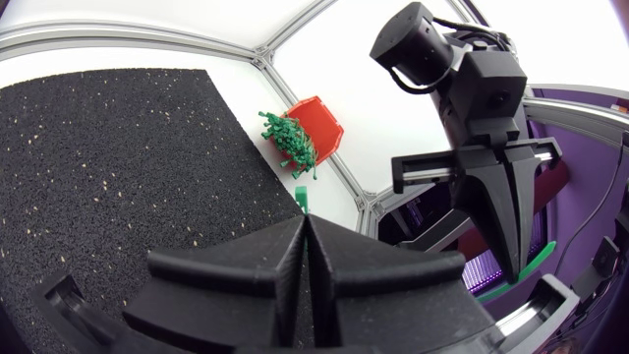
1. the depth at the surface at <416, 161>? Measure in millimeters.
148 mm.
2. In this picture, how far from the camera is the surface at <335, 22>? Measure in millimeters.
686 mm.
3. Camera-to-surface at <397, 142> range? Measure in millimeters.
743 mm.
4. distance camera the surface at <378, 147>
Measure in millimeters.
769 mm.
